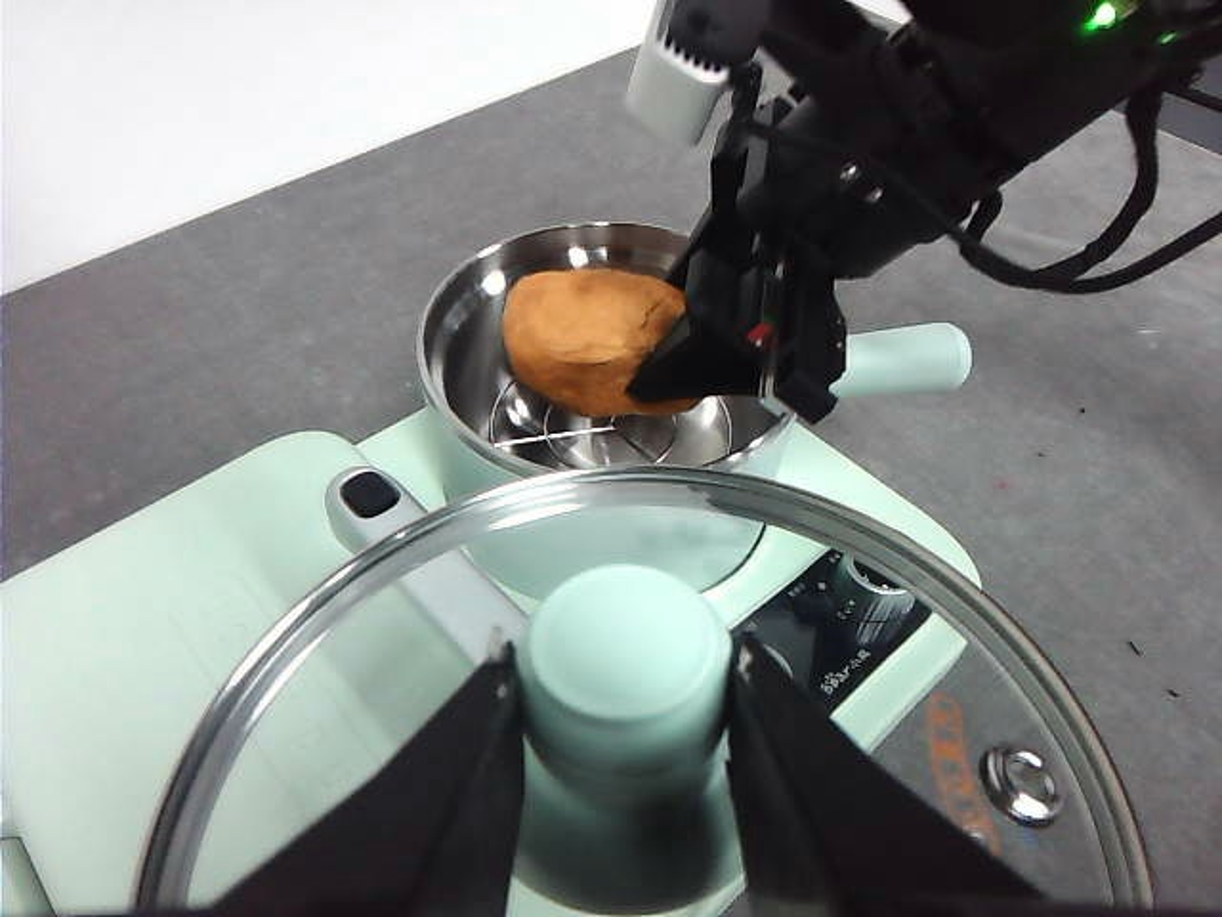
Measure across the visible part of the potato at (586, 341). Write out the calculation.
Real size ≈ 6.5 cm
Opposite edges: (505, 343), (659, 340)
Size in the image = √((659 − 505)² + (343 − 340)²) = 154 px
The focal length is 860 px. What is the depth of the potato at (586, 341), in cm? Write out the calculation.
Distance = focal length × real size / size in the image = 860 × 6.5 / 154 = 36.3 cm
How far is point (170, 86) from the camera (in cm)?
56.6
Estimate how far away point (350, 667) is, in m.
0.31
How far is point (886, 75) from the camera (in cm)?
25.7
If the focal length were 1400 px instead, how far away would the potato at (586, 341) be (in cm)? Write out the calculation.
Distance = focal length × real size / size in the image = 1400 × 6.5 / 154 = 59.1 cm
